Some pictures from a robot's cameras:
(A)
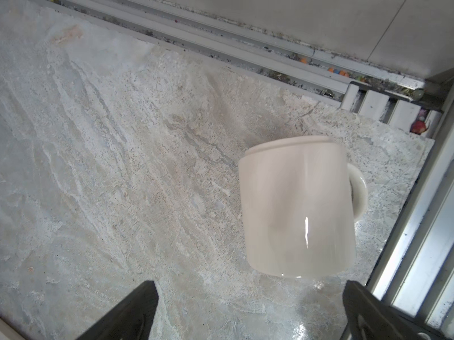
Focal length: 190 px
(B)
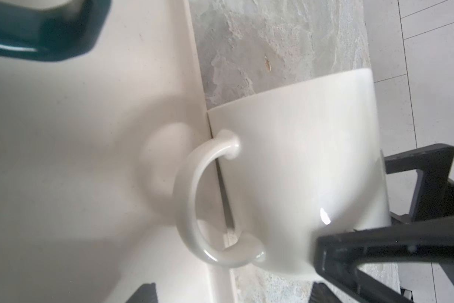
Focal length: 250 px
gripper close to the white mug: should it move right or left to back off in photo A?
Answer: left
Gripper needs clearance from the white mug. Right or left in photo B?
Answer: left
